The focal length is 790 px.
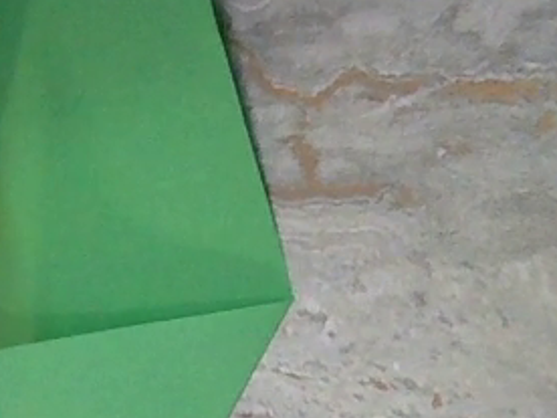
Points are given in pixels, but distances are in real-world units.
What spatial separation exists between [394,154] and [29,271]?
9.1 centimetres

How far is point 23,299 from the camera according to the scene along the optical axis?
6.78 inches

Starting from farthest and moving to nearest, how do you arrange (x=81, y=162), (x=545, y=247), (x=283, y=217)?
(x=81, y=162) > (x=283, y=217) > (x=545, y=247)

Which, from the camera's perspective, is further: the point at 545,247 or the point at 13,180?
the point at 13,180

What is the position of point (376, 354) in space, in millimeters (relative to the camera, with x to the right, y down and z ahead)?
(15, 23, 125)

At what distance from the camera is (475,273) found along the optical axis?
11.4 cm

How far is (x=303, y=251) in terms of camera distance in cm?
12.9

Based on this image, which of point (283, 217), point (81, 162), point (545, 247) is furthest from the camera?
point (81, 162)

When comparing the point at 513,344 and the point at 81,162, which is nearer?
the point at 513,344

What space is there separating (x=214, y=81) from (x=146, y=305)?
1.83 inches

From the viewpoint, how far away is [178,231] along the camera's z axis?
0.469ft

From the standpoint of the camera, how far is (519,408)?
11.3cm

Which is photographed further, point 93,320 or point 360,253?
point 93,320

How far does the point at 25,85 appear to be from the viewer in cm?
15.8

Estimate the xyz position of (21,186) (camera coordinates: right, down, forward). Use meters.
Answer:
(-0.055, -0.005, 0.166)

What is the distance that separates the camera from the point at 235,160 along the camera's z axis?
0.133 m

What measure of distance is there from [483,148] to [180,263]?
60mm

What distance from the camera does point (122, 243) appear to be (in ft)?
0.496

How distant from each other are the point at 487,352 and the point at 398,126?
3.4 cm

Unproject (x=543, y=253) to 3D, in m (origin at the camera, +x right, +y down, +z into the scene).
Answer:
(0.035, 0.006, 0.108)

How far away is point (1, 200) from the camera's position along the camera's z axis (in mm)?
171

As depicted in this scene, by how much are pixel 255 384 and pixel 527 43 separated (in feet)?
0.240

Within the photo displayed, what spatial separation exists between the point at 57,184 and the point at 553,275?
97mm
